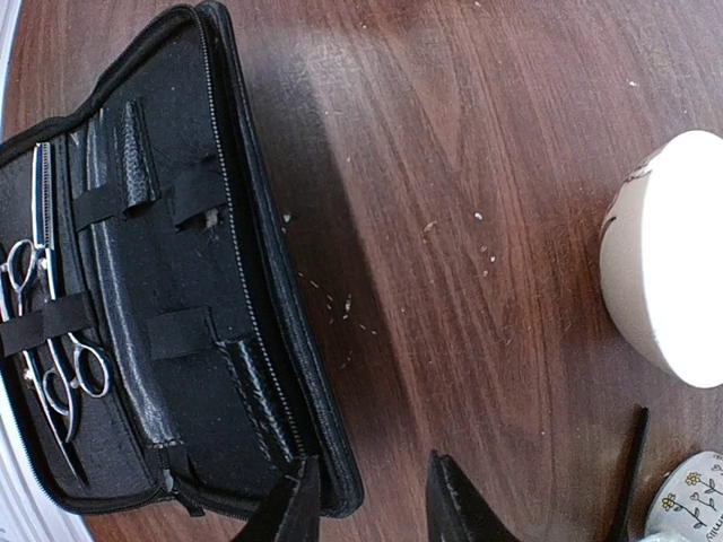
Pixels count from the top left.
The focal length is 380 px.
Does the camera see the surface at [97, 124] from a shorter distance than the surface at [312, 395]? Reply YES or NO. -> NO
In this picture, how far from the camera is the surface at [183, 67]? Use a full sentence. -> The camera's distance to the surface at [183, 67] comes out to 132 millimeters.
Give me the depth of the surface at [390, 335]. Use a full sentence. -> The depth at the surface at [390, 335] is 175 millimeters.
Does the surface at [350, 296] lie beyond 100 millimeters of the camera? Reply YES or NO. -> YES
